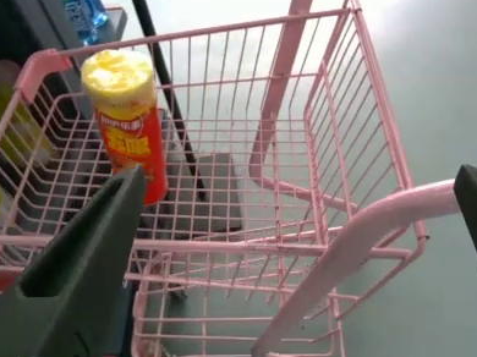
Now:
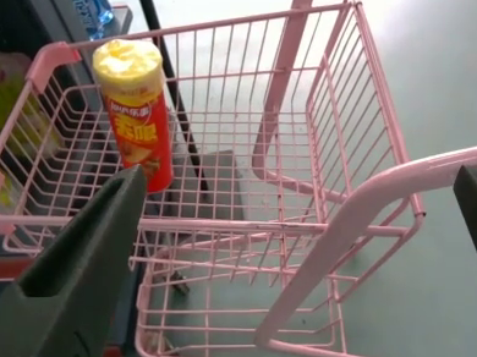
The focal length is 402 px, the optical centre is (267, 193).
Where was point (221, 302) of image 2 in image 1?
[219, 309]
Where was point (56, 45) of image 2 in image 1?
[46, 53]
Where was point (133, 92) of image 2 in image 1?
[124, 105]
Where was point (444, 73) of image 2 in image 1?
[443, 74]
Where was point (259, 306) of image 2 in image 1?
[259, 314]
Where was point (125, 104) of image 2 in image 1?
[115, 117]
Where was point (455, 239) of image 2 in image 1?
[455, 243]
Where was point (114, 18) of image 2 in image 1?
[108, 21]
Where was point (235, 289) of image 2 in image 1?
[233, 295]
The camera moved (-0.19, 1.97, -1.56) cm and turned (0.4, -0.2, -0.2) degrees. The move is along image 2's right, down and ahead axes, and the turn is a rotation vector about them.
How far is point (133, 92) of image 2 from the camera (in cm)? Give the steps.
In image 1: (124, 105)
Lens distortion: small
Without the rotation = (124, 105) rotated by (-0.4, 0.2, 0.2) degrees = (126, 108)
Disparity in y = 108 − 92 = 16 px
Pixels from centre = 108 − 193 = -85 px
Depth = (focal length × move down − pixels from centre × move ahead) / disparity = (402 × 1.97 − (-85) × (-1.56)) / 16 = (791.94 − 132.6) / 16 = 659.34 / 16 = 41.2 cm
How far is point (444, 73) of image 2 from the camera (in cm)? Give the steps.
In image 1: (443, 74)
Lens distortion: small
Without the rotation = (443, 74) rotated by (-0.4, 0.2, 0.2) degrees = (445, 77)
Disparity in y = 77 − 73 = 4 px, too small to triangulate
Estimated depth ≈ 167.1 cm
